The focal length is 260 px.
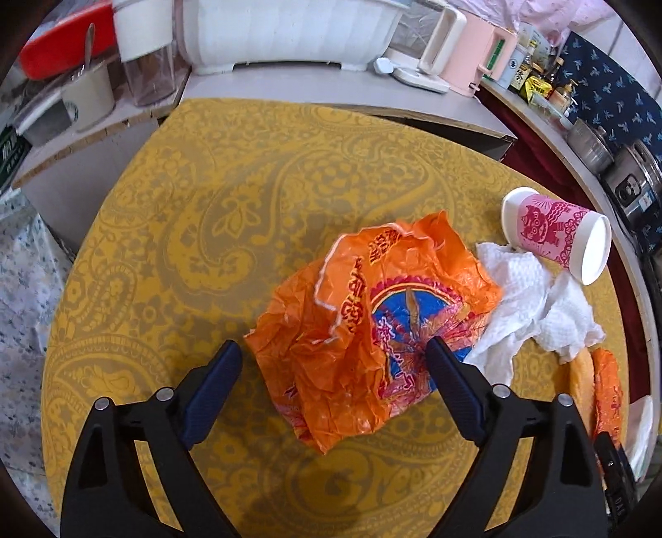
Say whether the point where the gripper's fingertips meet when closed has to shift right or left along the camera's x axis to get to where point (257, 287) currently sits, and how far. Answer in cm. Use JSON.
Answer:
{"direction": "left", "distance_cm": 4.0}

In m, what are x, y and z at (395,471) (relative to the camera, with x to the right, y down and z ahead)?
(0.032, 0.102, 0.096)

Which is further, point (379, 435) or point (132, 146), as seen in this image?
point (132, 146)

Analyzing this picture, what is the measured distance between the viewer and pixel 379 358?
9.3cm

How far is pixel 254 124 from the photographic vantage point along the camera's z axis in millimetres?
198

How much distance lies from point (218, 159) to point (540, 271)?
238mm

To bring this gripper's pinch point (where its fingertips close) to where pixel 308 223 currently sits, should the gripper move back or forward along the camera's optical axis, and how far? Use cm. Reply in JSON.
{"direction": "forward", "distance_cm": 2.6}

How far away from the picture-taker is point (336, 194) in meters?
0.172

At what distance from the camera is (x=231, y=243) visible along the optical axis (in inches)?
5.52

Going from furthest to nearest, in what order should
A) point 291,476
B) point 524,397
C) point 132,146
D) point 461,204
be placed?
point 132,146 → point 461,204 → point 524,397 → point 291,476

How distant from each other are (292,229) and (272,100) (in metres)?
0.176

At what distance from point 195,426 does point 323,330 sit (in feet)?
0.191

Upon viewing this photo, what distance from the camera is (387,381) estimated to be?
100mm

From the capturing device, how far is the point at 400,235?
0.399 ft

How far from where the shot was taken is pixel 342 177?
182 millimetres

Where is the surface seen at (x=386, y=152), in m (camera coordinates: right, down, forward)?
(0.049, -0.105, 0.208)

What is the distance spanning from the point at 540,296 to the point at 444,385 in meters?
0.102

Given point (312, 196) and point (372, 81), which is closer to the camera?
point (312, 196)

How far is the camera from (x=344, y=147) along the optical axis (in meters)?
0.201

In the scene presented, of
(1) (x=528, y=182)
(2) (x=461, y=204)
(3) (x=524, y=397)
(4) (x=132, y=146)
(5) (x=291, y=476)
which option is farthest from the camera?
(1) (x=528, y=182)

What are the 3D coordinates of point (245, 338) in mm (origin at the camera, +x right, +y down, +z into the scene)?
(-40, 32, 111)

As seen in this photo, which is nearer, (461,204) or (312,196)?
(312,196)

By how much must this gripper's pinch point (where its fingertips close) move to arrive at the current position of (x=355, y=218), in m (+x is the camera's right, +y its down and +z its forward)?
(0.016, -0.068, 0.035)

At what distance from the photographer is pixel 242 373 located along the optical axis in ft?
0.359

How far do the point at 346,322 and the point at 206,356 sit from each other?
0.241 ft

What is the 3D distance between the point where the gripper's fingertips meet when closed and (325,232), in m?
0.063

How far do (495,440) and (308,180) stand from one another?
179 millimetres
